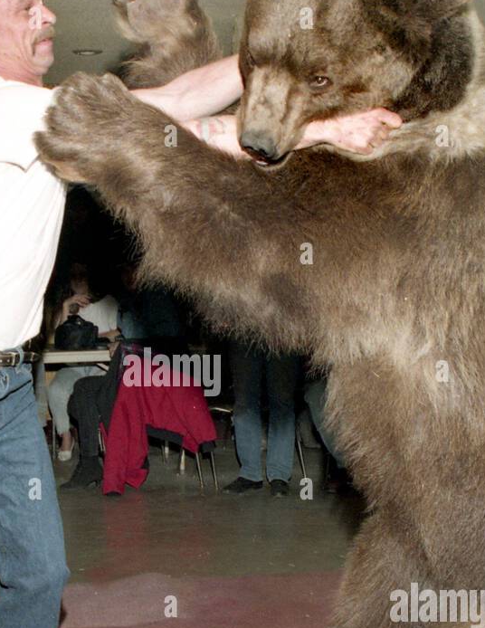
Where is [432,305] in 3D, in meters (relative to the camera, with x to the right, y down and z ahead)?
(0.50, -0.02, 2.81)

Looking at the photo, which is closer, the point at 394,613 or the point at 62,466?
the point at 394,613

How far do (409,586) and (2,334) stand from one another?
5.03ft

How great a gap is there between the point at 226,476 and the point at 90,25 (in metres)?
4.46

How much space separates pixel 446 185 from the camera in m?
2.74

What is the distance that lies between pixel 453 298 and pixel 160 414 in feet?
19.9

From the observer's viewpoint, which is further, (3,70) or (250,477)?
(250,477)

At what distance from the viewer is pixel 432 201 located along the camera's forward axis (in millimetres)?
2742

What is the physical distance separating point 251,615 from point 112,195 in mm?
2975

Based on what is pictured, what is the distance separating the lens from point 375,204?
2.72 metres

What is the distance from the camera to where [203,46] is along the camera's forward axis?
141 inches

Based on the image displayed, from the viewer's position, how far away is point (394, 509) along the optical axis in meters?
3.25

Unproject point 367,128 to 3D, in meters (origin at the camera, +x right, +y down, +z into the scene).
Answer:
(0.32, -0.48, 2.81)

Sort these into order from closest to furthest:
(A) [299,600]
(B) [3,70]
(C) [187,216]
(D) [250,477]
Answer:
(C) [187,216], (B) [3,70], (A) [299,600], (D) [250,477]

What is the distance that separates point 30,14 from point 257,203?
41.1 inches

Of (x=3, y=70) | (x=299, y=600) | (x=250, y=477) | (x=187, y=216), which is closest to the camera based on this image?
(x=187, y=216)

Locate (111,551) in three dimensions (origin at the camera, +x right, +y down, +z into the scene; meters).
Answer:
(-0.83, 1.51, 6.48)

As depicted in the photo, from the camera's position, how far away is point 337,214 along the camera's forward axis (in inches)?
106

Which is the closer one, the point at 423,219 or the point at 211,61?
the point at 423,219

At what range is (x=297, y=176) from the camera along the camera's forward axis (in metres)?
2.69

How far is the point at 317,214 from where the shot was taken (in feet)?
8.79

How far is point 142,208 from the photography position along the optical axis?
2699 millimetres

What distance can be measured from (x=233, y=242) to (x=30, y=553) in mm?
1163
